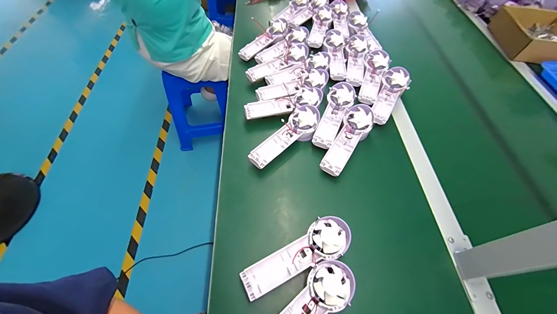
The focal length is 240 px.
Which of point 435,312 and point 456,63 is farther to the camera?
point 456,63

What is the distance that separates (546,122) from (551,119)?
0.010 meters

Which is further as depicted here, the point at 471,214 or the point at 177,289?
the point at 177,289

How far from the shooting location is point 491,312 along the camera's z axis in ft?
1.202

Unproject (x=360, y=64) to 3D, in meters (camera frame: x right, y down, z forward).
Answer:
(0.220, -0.248, 0.648)

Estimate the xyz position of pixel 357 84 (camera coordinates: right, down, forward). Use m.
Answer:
(0.196, -0.181, 0.599)

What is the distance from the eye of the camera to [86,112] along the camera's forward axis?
147.0 centimetres

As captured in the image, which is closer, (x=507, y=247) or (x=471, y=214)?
(x=507, y=247)

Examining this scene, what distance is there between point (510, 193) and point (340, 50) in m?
0.530

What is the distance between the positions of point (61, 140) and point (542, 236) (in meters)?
1.865

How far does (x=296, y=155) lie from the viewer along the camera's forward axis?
1.701 ft

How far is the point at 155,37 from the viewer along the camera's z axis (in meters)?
0.869

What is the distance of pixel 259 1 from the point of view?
86.3cm

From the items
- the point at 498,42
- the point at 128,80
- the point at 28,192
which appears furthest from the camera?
the point at 128,80

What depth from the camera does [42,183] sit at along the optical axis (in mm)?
1197

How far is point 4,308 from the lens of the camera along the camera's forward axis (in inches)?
7.01

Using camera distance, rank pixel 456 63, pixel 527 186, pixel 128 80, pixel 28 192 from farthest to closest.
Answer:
pixel 128 80, pixel 28 192, pixel 456 63, pixel 527 186

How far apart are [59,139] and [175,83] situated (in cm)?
83.1

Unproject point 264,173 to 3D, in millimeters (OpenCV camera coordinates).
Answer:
(-28, 34, 494)

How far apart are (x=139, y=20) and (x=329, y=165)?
0.865 metres

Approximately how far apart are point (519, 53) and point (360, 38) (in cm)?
47.7

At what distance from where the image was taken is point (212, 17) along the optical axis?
1901mm

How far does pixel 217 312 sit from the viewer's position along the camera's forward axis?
35.6 cm
